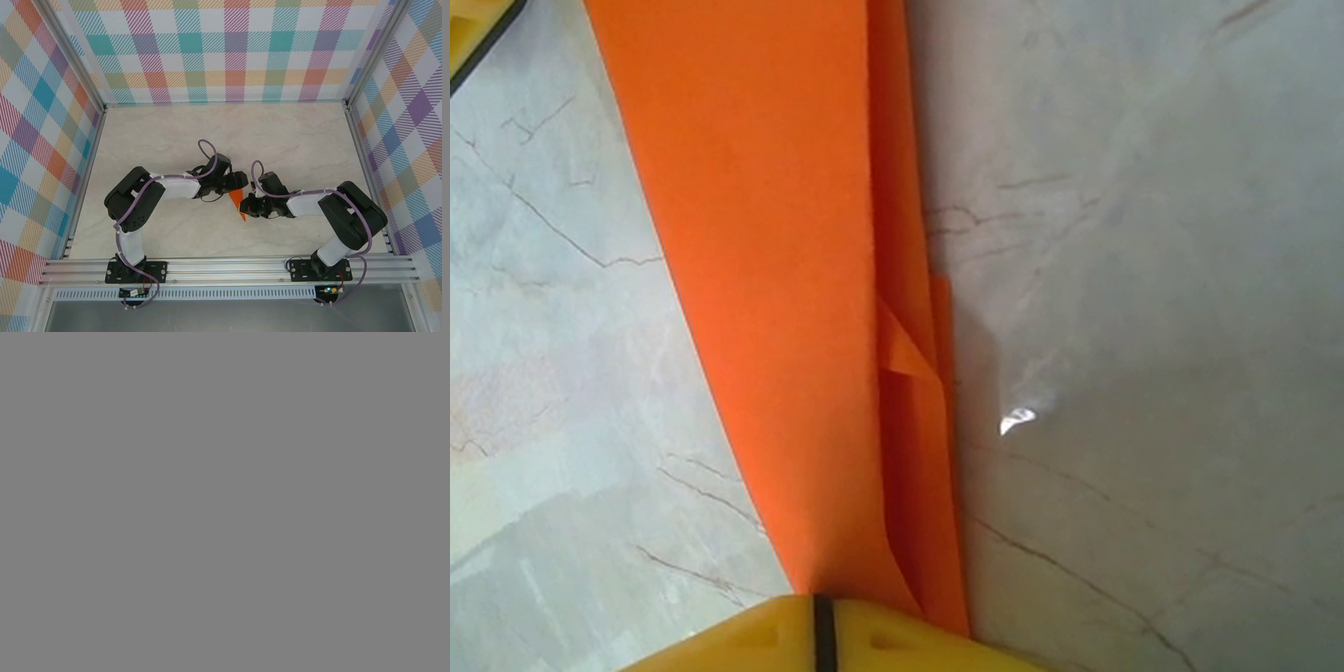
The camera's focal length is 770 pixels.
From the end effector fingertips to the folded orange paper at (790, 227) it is 5 centimeters.
